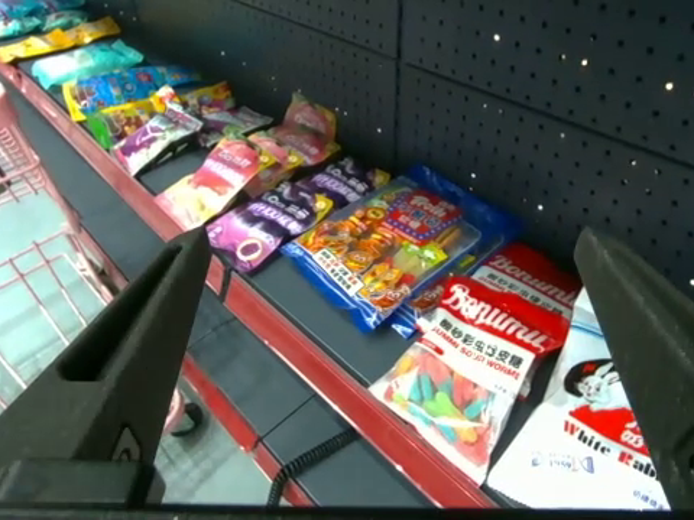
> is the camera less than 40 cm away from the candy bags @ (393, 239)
no
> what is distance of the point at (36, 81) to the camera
97.5 cm
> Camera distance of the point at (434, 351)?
45.8 cm
